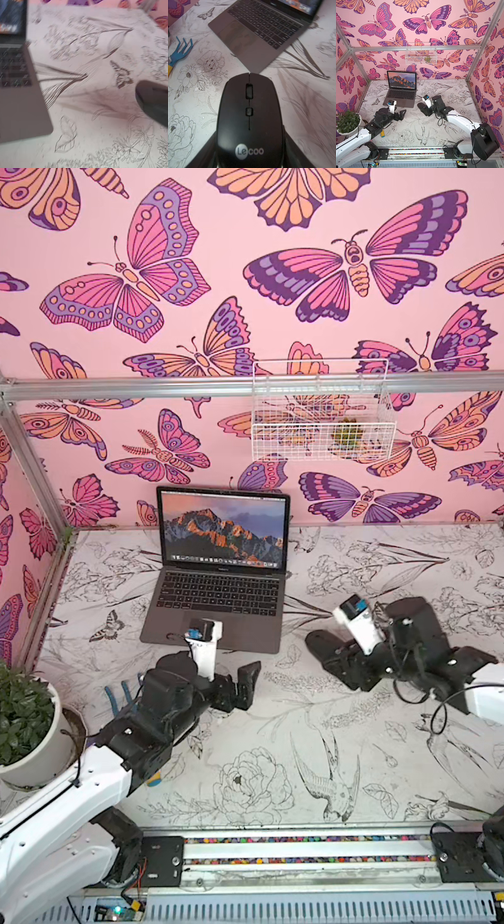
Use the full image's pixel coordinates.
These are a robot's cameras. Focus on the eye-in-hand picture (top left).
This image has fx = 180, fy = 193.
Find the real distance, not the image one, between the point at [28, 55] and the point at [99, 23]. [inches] Roughly 12.5 inches.
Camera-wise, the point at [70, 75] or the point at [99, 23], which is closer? The point at [70, 75] is closer to the camera.
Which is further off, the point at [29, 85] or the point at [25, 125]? the point at [29, 85]
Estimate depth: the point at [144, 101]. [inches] Close to 7.5 inches.
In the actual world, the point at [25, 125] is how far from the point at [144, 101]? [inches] Looks like 7.0 inches.
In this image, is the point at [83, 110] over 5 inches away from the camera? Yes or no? Yes.
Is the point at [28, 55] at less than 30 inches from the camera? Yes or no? Yes.
